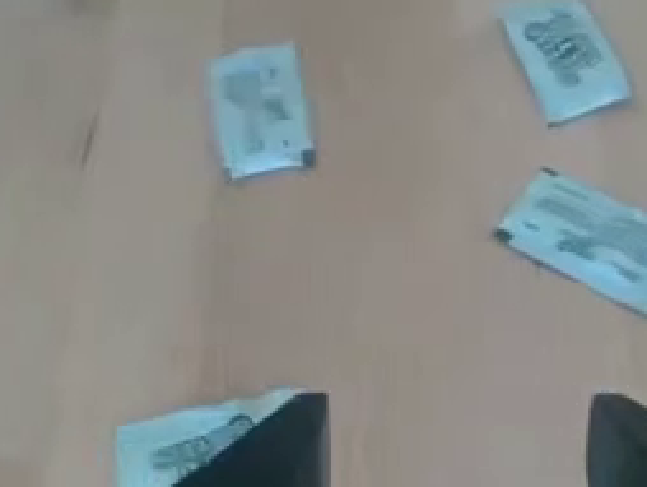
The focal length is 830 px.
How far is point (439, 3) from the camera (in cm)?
33.5
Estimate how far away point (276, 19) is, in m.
0.341
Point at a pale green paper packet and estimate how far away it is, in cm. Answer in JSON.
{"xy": [255, 82], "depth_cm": 32.5}
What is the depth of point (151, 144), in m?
0.320
